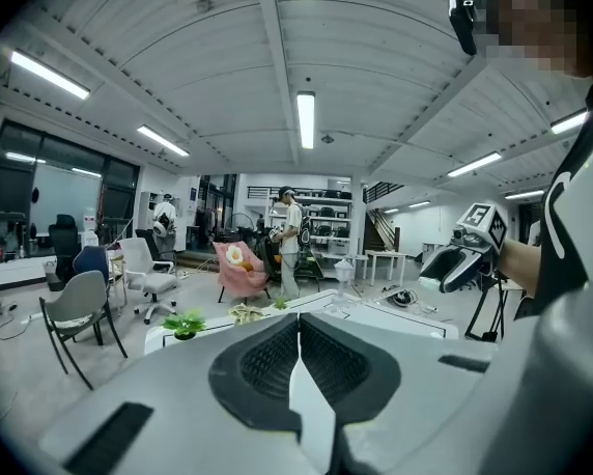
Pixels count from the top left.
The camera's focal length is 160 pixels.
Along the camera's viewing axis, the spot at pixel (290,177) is 5.32 metres out.
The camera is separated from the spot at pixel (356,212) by 3.80 metres.
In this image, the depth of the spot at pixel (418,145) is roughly 2.23 metres.
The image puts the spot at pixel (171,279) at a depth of 1.57 metres.
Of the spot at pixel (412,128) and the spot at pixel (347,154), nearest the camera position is the spot at pixel (412,128).
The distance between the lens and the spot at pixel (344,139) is 2.68 metres.
